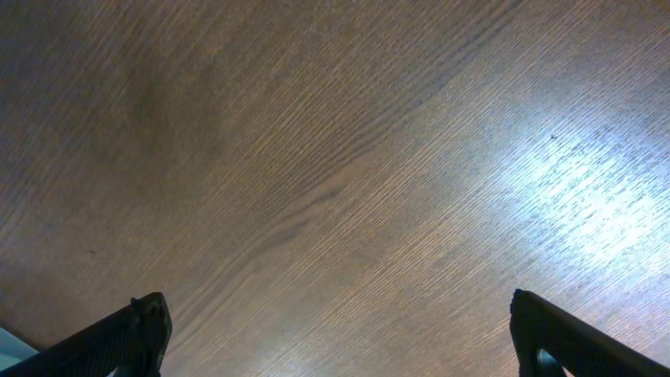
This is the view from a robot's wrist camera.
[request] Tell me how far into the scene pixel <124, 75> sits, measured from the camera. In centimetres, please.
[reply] 24.9 centimetres
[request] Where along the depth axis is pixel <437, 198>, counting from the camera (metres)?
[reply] 0.259 metres
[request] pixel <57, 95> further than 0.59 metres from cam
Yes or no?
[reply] no
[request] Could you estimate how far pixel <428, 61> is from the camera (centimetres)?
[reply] 23.3 centimetres
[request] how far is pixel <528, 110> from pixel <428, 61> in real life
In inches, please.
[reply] 3.1 inches
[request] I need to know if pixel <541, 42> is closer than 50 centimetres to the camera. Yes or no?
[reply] yes
